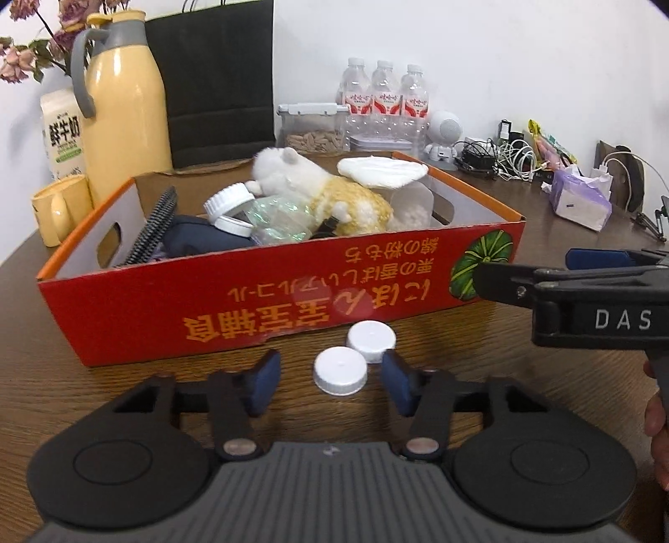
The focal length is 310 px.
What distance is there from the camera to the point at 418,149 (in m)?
0.617

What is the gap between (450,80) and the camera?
57.9cm

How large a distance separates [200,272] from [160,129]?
356 mm

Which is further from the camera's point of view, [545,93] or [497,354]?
[545,93]

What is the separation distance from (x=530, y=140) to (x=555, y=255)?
0.535 meters

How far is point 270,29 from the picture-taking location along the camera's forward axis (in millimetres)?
376

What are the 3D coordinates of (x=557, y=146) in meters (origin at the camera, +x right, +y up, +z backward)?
(0.631, 0.374, -0.654)

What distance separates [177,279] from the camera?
5.60 inches

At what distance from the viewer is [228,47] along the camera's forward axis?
38.7 centimetres

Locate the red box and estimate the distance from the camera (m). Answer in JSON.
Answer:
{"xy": [268, 301], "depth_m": 0.167}

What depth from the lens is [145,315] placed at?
14.8 cm

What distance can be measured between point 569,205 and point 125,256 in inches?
24.97

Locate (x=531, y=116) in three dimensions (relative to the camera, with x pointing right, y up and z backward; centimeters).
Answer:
(54.9, 45.0, -65.0)

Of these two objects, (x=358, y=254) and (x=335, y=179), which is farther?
(x=335, y=179)

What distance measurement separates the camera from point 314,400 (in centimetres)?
15.8

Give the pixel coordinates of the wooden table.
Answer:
(123, 384)

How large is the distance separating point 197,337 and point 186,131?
1.439 ft

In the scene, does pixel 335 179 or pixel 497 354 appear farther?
pixel 335 179

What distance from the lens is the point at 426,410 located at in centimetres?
7.6
